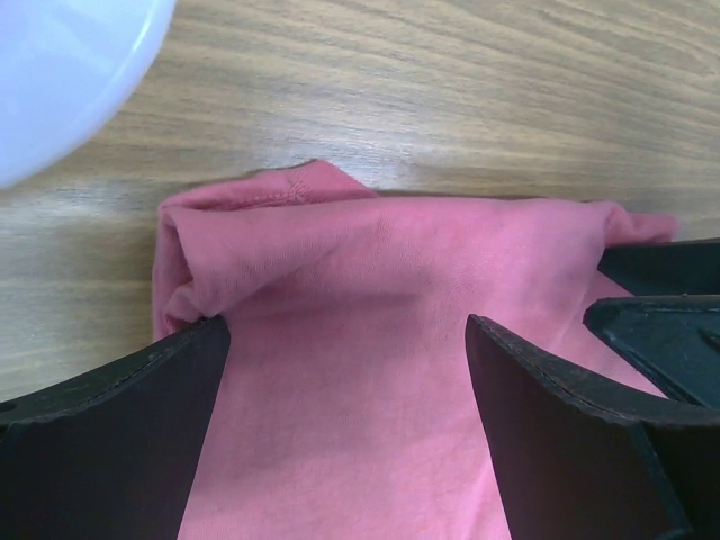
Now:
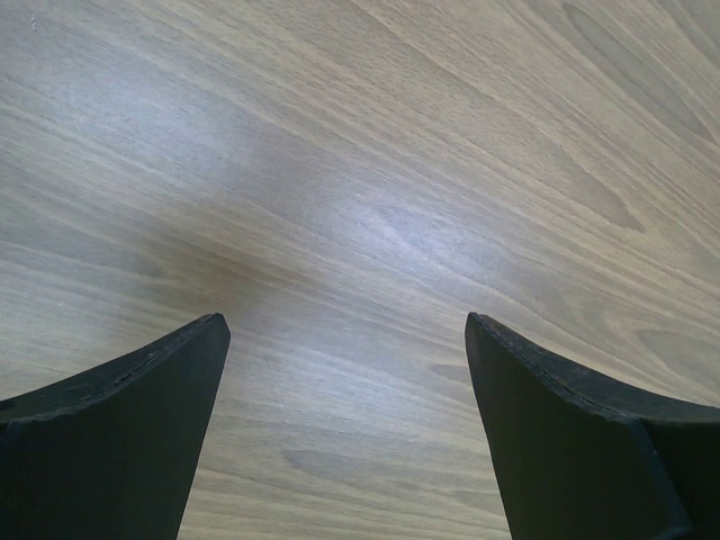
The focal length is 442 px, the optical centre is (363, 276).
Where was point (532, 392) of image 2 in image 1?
on the gripper
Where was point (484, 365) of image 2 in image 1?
on the gripper
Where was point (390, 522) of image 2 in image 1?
out of view
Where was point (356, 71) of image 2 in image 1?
out of view
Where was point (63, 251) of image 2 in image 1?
out of view
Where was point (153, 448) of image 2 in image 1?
on the gripper
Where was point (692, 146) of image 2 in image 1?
hidden
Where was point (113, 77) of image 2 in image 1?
out of view
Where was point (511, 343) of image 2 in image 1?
on the gripper
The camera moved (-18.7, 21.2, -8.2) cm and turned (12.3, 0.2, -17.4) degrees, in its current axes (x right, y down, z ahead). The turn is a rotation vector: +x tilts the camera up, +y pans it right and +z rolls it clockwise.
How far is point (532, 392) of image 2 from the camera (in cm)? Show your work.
Match in image 1: it moves with the camera, so can't triangulate
Depth by eye ~ 9.6 cm
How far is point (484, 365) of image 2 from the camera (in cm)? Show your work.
Match in image 1: it moves with the camera, so can't triangulate
Depth by eye ~ 13.3 cm
